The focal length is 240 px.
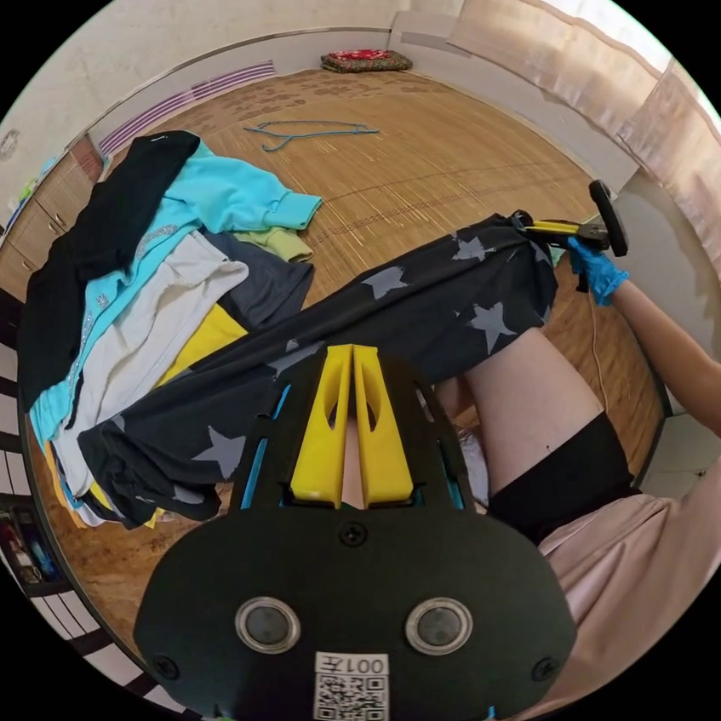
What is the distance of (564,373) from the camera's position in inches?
10.66

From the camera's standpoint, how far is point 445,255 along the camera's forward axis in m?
0.326

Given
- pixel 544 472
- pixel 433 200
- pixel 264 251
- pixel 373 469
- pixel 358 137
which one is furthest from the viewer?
pixel 358 137

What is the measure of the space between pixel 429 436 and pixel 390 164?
59.8 cm

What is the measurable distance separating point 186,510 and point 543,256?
0.670 m

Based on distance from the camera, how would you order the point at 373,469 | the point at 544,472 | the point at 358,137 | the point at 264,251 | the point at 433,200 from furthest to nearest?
1. the point at 358,137
2. the point at 433,200
3. the point at 264,251
4. the point at 544,472
5. the point at 373,469

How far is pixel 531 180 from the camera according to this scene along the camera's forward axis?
0.467 m

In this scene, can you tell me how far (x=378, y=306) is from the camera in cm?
29.2

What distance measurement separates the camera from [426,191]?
41.0 centimetres

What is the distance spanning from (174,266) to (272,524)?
371 millimetres

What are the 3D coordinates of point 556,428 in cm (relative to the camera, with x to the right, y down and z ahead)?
(25.2, 9.1, 24.1)

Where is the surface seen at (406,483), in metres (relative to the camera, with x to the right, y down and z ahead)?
(0.013, 0.036, 0.065)

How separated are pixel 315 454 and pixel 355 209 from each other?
433 mm

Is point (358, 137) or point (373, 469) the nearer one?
point (373, 469)

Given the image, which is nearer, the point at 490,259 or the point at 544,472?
the point at 544,472

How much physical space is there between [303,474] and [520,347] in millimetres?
342

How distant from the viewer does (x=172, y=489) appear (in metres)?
0.220

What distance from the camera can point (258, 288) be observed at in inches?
12.41

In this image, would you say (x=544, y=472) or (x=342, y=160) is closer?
(x=544, y=472)

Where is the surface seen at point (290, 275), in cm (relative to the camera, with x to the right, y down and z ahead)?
(-10.2, -12.3, 32.6)

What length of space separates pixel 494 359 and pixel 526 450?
13.4 cm

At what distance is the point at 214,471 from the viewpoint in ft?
0.783

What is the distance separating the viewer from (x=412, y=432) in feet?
0.258
